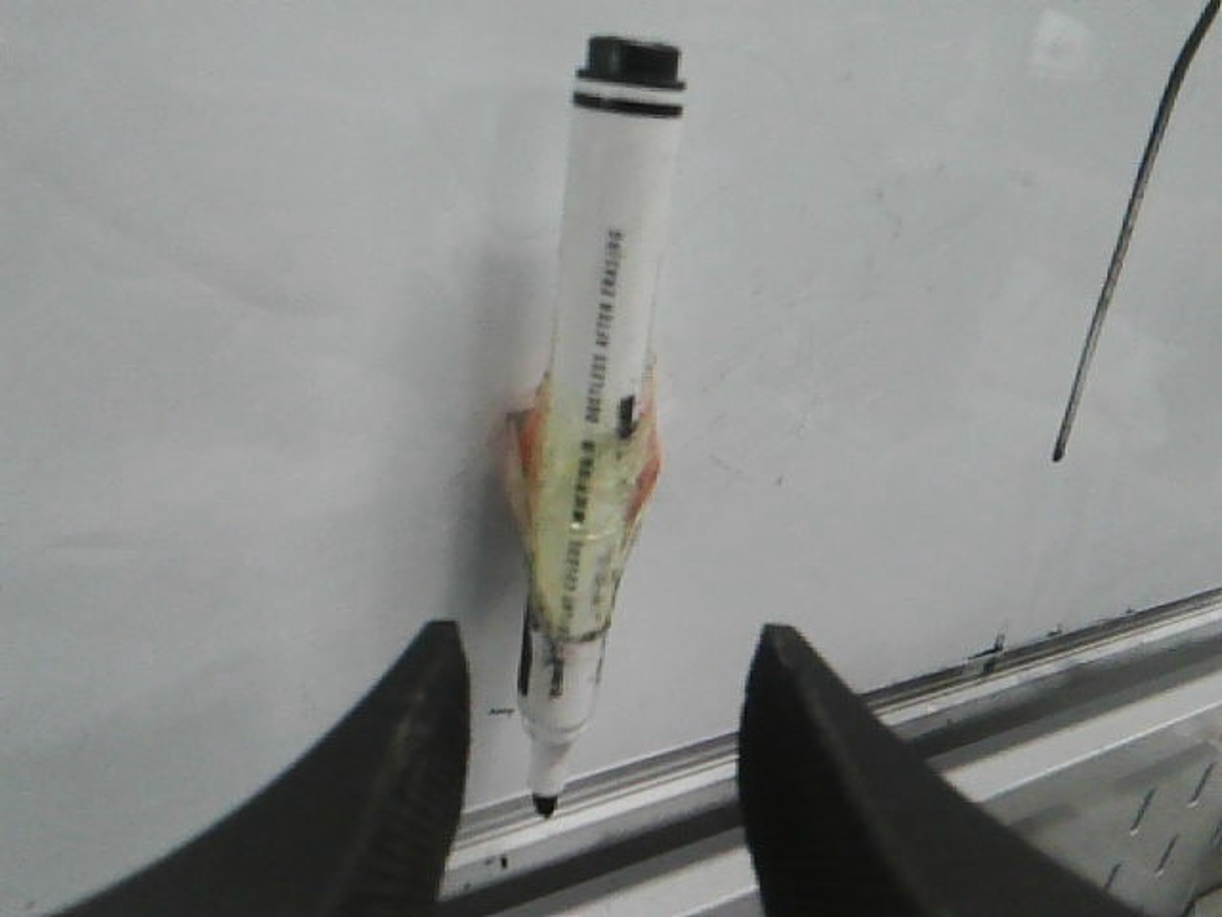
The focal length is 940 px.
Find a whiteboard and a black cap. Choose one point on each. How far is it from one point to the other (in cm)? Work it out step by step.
Whiteboard: at (281, 218), depth ~ 12.2 cm
Black cap: at (631, 62), depth ~ 12.2 cm
Offset across the image ~ 4.9 cm
Depth offset = 12.2 - 12.2 = 0.0 cm
Distance = sqrt(offset across the image**2 + depth offset**2) = sqrt(4.9**2 + 0.0**2) = 4.9 cm
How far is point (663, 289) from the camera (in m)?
0.151
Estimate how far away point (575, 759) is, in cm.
19.0
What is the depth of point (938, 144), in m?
0.168
